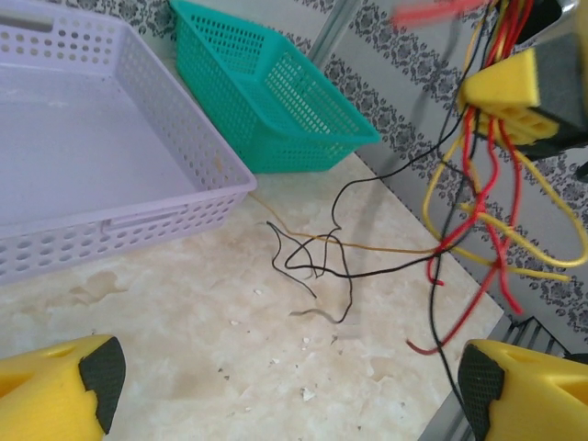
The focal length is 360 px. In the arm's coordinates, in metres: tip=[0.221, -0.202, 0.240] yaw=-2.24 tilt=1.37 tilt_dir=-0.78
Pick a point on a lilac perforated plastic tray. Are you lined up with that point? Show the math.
Lilac perforated plastic tray: at (115, 165)
Where the gripper would land if lowered vertically: below the picture
Error right in the picture ≈ -0.119 m
Error up in the picture ≈ 0.314 m
Picture right, in the arm's axes = (cos(yaw), sin(yaw)) = (cos(-2.24), sin(-2.24)) = (-0.620, -0.784)
Picture up, in the arm's axes = (-sin(yaw), cos(yaw)) = (0.784, -0.620)
Move = error right × picture right + error up × picture up = -0.119 × (-0.620, -0.784) + 0.314 × (0.784, -0.620) = (0.320, -0.101) m
Goal = tip + move = (0.221, -0.202) + (0.320, -0.101) = (0.541, -0.303) m
Length of the move = √(0.320² + (-0.101)²) = 0.336 m
Lined up (within 0.02 m)? 0.336 ≥ 0.02, so no
